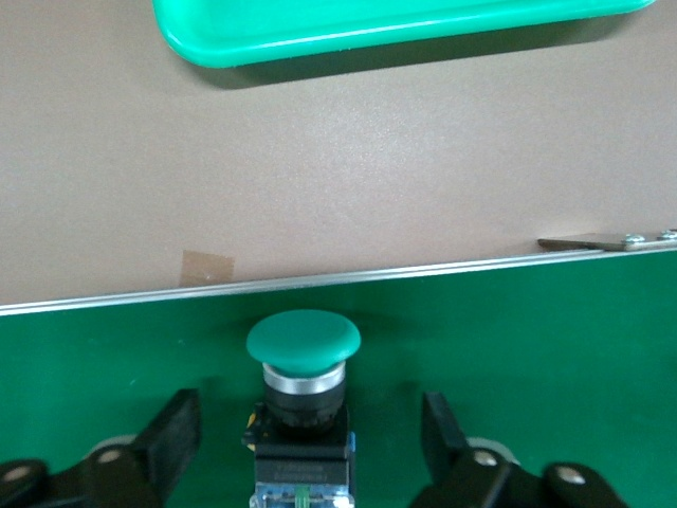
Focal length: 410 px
With fingertips that can travel 30 cm in a straight line, would the gripper fail to reach the green tray @ [213, 32]?
Answer: No.
If the gripper picked up the green button, would it bring it closer to the camera or farther from the camera to place it at the green tray @ [213, 32]?
Answer: farther
Starting at the green button in the picture, would you move down or up to reach the green tray @ [213, 32]?
Answer: up
